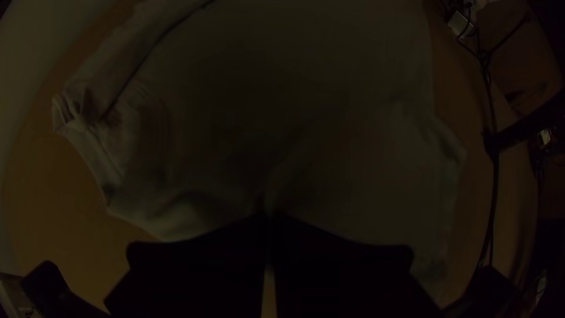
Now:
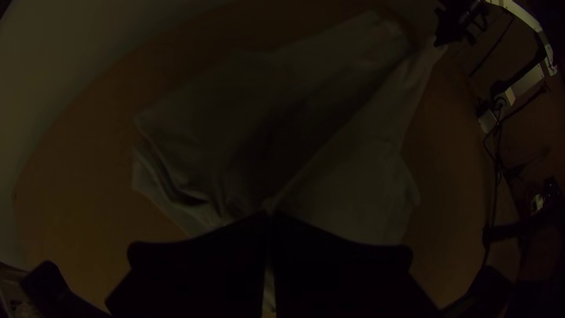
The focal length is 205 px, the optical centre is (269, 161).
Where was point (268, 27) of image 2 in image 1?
out of view
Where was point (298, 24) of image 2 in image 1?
out of view
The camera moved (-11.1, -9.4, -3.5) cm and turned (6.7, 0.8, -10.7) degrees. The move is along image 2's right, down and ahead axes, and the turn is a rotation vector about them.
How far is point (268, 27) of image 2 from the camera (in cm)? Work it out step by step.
Same point in image 1: out of view, so can't triangulate
Depth by eye ≈ 32.5 cm
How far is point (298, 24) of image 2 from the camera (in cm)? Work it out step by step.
Same point in image 1: out of view, so can't triangulate
Depth by eye ≈ 34.2 cm
